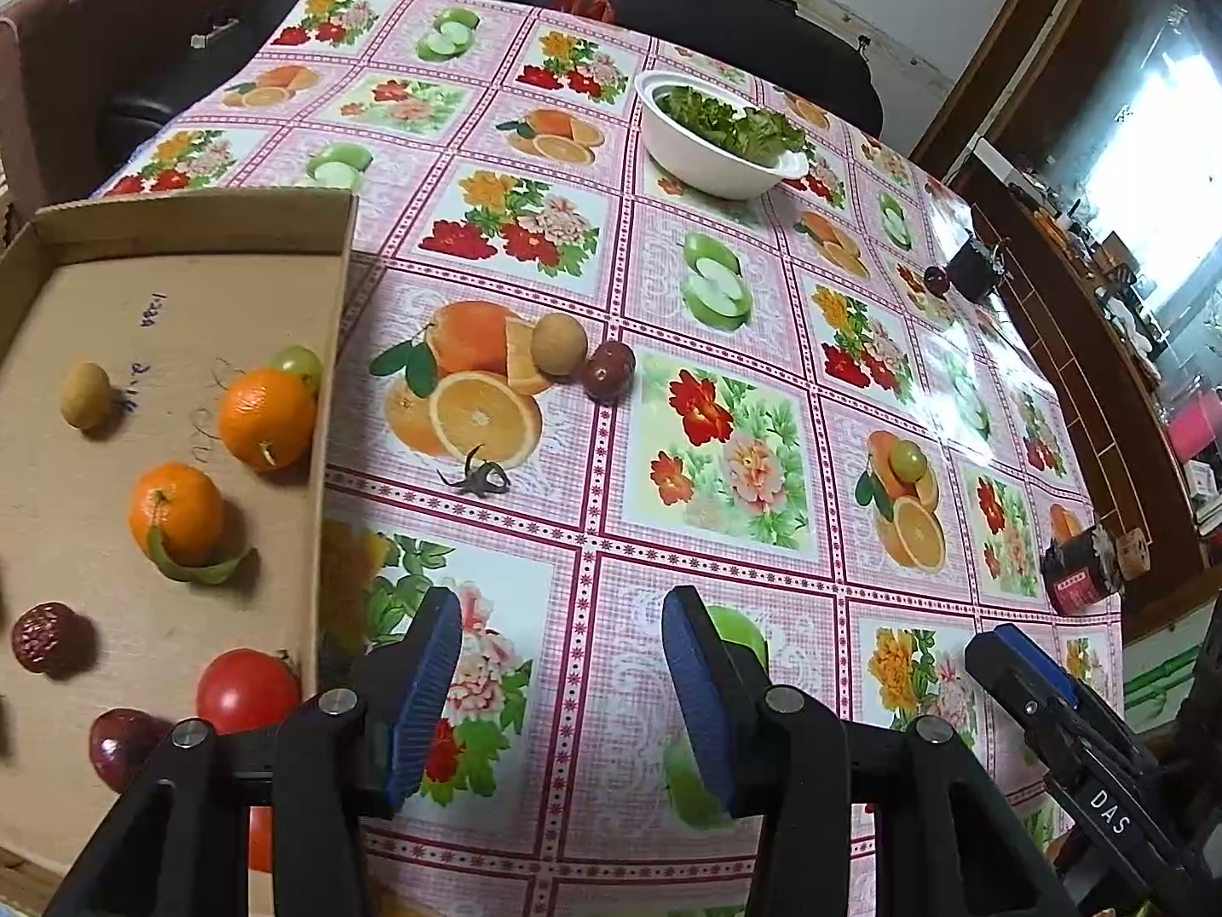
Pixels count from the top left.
[request] With fake shallow focus locked on the nearest part of the scene, which of the dark red fruit at x=609, y=371 or the tomato at x=247, y=690 would look crisper?
A) the dark red fruit B) the tomato
[reply] B
[request] Advising a photographer using on-camera flash on two matching objects: which risks being overexposed, the tomato at x=247, y=690 or the brown fruit at x=558, y=343?
A) the tomato B) the brown fruit
[reply] A
[request] Which half, top or bottom, does the tomato at x=247, y=690 occupy after the frame is given a three-quarter turn anticlockwise?
A) bottom B) top
[reply] B
[request] If the cardboard tray at x=159, y=304 were pushed sideways toward the image's nearest edge, would it go right or left?
A) left B) right
[reply] A
[request] Of the left or right border of the picture, which does the tomato at x=247, y=690 sit away from?
A) right B) left
[reply] A
